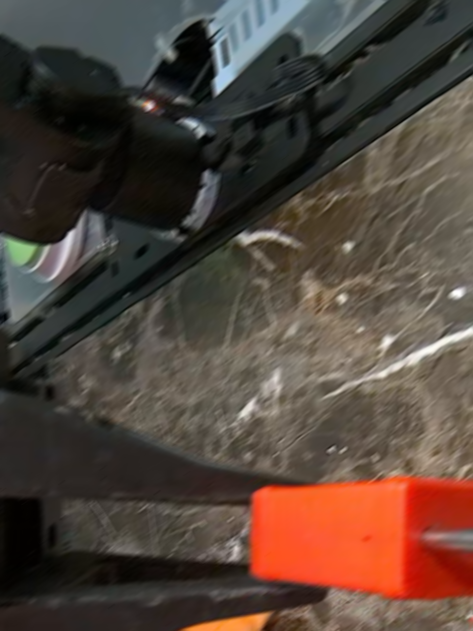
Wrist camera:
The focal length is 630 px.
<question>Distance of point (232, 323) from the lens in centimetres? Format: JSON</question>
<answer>{"estimate_cm": 43.6}</answer>
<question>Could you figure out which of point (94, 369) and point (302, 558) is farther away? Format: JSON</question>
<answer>{"estimate": "point (94, 369)"}</answer>
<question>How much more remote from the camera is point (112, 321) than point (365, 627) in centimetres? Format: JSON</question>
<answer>{"estimate_cm": 23.1}</answer>
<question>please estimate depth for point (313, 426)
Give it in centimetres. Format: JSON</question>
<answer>{"estimate_cm": 37.0}</answer>
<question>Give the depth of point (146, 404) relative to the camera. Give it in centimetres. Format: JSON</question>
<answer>{"estimate_cm": 49.6}</answer>
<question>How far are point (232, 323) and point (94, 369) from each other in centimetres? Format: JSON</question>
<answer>{"estimate_cm": 16.9}</answer>
